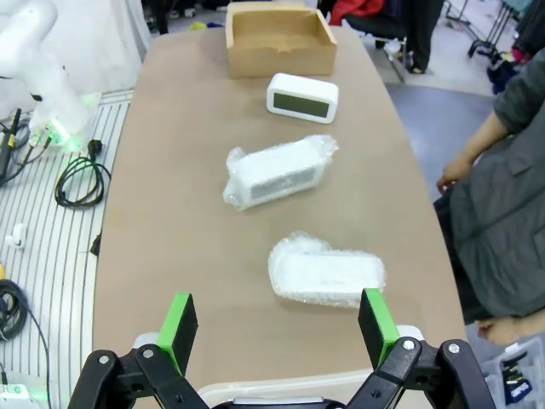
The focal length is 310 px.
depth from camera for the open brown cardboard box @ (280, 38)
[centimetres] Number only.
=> 75.1
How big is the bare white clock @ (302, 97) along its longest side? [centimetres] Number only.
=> 13.8
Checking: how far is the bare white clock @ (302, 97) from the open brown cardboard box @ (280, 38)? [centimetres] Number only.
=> 31.8
